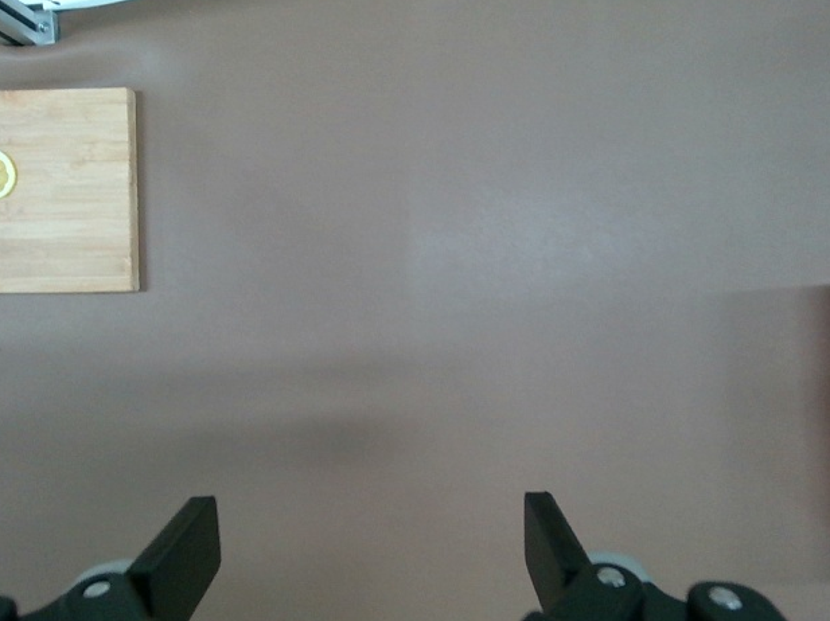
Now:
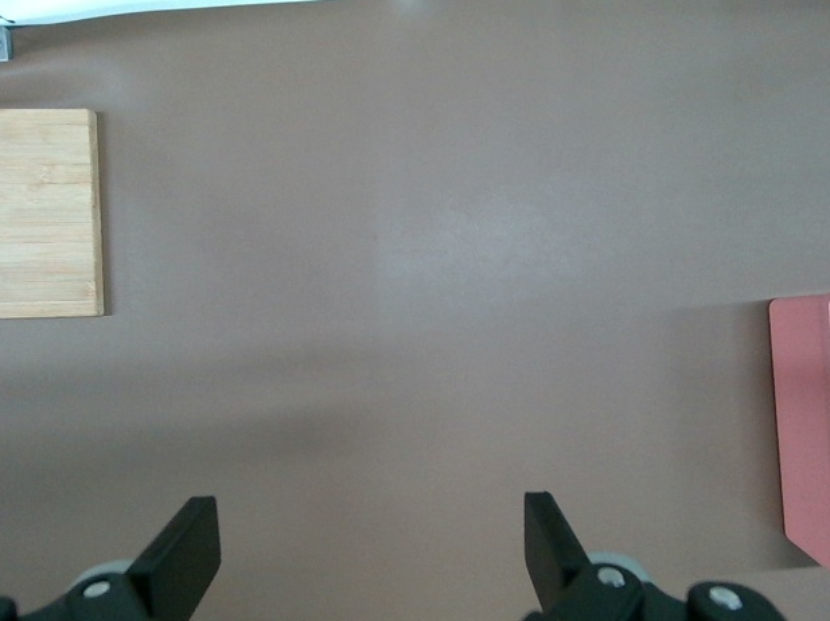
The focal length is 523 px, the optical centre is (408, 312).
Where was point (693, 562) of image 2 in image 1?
[747, 569]
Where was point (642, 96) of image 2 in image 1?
[696, 62]
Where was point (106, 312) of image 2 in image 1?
[142, 288]
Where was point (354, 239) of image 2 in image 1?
[386, 217]
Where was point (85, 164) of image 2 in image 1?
[123, 142]
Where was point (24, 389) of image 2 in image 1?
[64, 362]
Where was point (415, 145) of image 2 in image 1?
[449, 119]
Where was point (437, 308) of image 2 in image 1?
[471, 288]
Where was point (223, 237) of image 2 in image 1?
[255, 214]
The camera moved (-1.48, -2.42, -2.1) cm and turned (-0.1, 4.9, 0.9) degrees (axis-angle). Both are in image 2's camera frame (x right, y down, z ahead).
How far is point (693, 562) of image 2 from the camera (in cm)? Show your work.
In image 1: (747, 569)
Lens distortion: small
With the camera's turn undone = (747, 569) rotated by (0.1, -4.9, -0.9) degrees = (690, 550)
Parallax in y = 550 - 562 = -12 px
Pixels from centre = 550 - 312 = 238 px
Depth = (focal length * move down - pixels from centre * move ahead) / parallax = (523 * (-2.42) - 238 * (-2.1)) / (-12) = (-1265.66 - (-499.8)) / (-12) = -765.86 / (-12) = 63.8 cm
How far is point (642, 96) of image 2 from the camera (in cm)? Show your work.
In image 1: (696, 62)
Lens distortion: small
With the camera's turn undone = (696, 62) rotated by (0.1, -4.9, -0.9) degrees = (637, 67)
Parallax in y = 67 - 96 = -29 px
Pixels from centre = 67 - 312 = -245 px
Depth = (focal length * move down - pixels from centre * move ahead) / parallax = (523 * (-2.42) - (-245) * (-2.1)) / (-29) = (-1265.66 - 514.5) / (-29) = -1780.16 / (-29) = 61.4 cm
